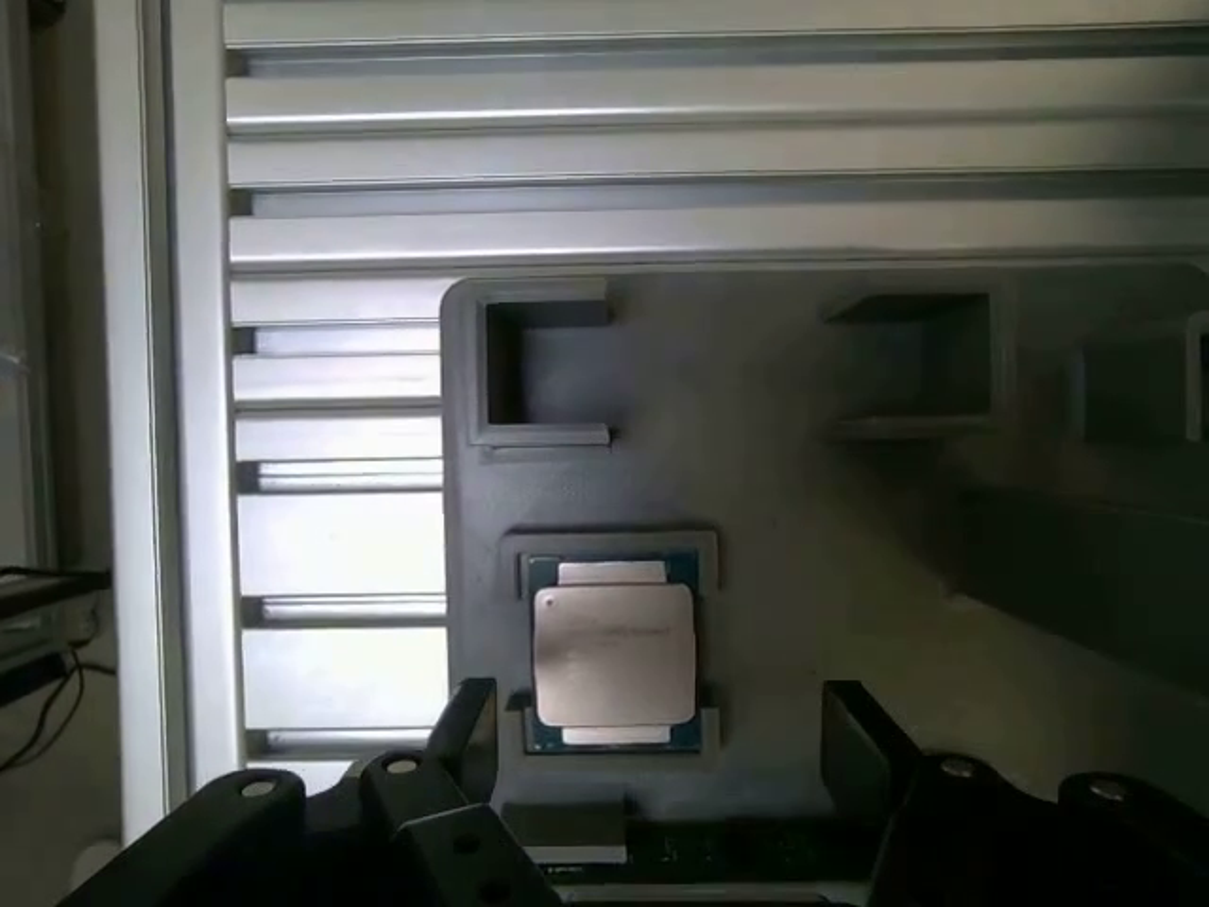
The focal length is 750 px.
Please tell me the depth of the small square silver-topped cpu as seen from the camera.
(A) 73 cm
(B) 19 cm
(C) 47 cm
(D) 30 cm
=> B
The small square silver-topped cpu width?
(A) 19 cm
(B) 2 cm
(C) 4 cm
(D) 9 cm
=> C
